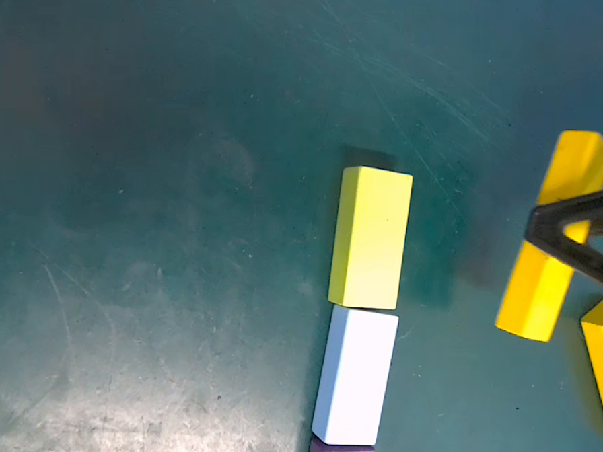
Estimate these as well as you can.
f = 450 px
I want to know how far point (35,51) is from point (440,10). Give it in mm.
About 183 mm.
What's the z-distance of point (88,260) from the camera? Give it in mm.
Maybe 167 mm.
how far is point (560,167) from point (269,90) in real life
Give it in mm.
They're about 129 mm apart.
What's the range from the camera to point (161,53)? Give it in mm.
173 mm or so.
